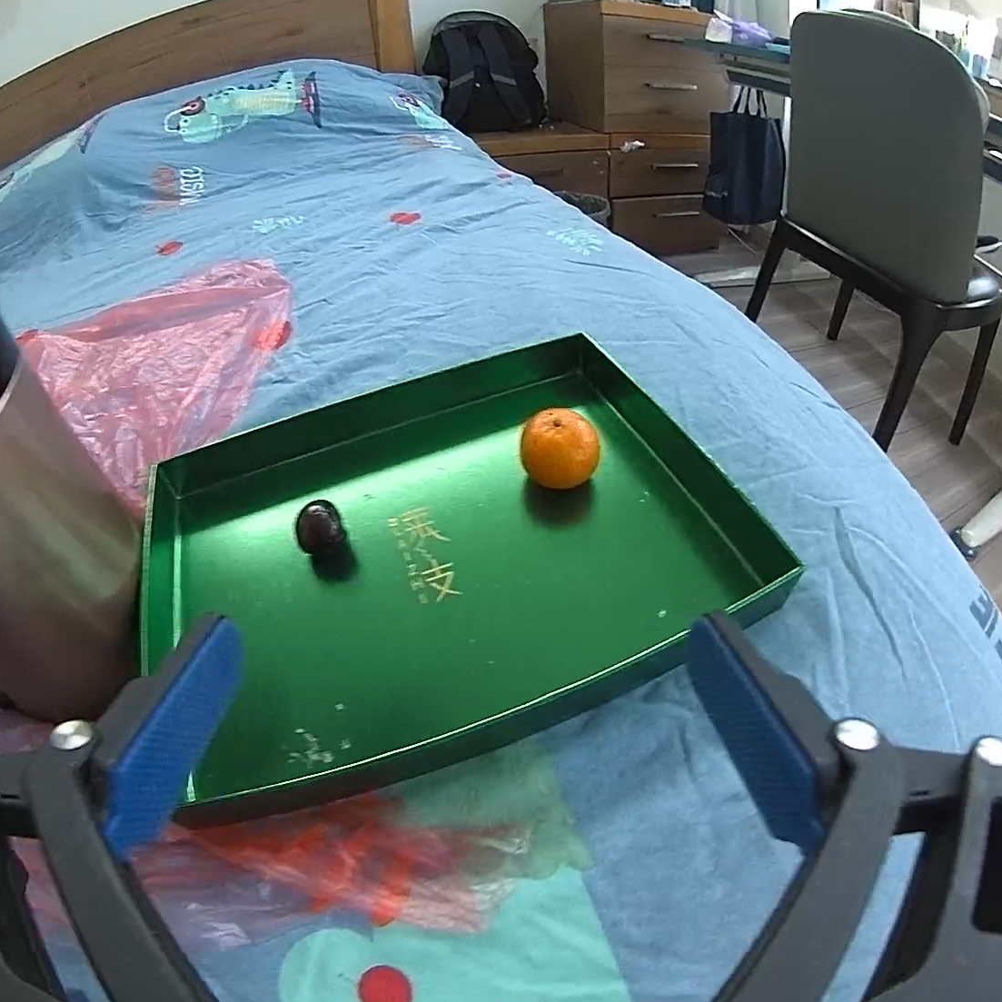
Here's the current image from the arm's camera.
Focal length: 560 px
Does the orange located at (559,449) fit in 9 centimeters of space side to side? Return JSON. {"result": true}
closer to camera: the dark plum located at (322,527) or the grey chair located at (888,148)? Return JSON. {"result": "dark plum"}
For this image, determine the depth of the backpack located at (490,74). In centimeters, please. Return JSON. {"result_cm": 135.1}
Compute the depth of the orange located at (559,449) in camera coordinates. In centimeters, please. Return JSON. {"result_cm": 28.9}
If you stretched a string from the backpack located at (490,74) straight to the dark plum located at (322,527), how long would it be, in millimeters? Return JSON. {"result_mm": 1578}
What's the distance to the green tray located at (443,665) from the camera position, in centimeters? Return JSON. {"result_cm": 24.1}
